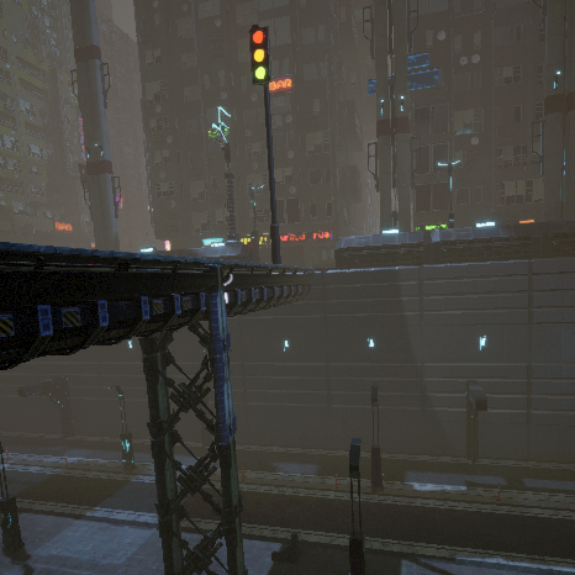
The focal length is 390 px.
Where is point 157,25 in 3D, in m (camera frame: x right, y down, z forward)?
(-11.80, -23.91, 39.77)

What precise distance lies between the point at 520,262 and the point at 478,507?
1338 cm

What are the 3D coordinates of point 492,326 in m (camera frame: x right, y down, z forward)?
(12.19, 2.36, 22.43)

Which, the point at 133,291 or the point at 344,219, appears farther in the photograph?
the point at 344,219

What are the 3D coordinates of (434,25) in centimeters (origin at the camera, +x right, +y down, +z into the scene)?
(1162, -2024, 3201)

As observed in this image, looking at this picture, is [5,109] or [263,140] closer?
[263,140]

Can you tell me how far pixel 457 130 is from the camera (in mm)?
32953

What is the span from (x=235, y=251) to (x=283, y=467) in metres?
14.6

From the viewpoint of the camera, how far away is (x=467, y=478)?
20492 mm

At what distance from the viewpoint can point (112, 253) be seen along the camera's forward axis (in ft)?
25.8

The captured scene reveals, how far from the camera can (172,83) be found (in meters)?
39.8

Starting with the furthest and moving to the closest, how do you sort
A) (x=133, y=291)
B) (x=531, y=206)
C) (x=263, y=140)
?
1. (x=263, y=140)
2. (x=531, y=206)
3. (x=133, y=291)

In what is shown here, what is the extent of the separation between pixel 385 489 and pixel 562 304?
46.7ft

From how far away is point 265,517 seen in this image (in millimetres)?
18431

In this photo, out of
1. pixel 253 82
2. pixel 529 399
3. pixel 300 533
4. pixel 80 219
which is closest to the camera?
pixel 300 533

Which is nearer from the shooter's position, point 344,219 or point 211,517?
point 211,517

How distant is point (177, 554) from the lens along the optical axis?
1446cm

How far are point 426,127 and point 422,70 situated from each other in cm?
486

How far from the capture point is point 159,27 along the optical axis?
130 feet

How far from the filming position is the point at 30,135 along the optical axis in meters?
64.9

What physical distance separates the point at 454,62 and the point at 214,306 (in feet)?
104

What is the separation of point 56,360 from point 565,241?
37.0 m

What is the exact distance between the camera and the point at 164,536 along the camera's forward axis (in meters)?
14.0
